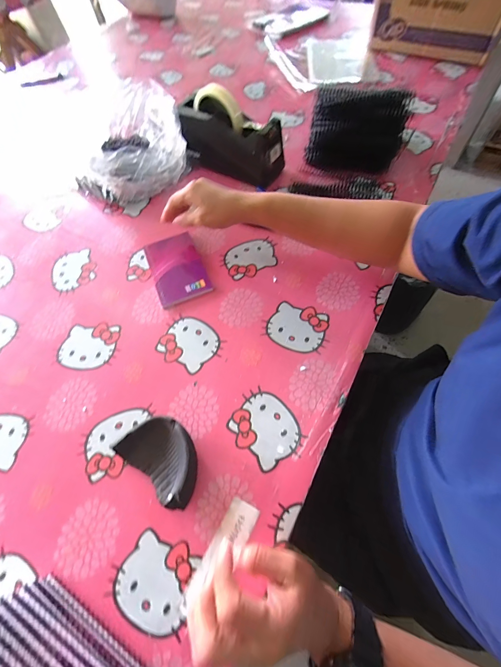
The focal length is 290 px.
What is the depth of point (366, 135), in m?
0.493
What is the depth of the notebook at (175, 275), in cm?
47.0
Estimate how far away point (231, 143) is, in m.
0.502
